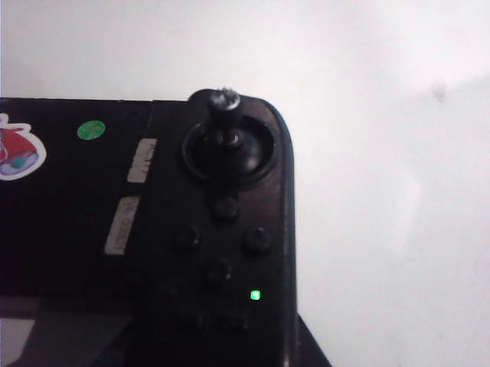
**Please say distance from gripper finger tip until the reddish sticker at x=23, y=152. (in cm)**
9.2

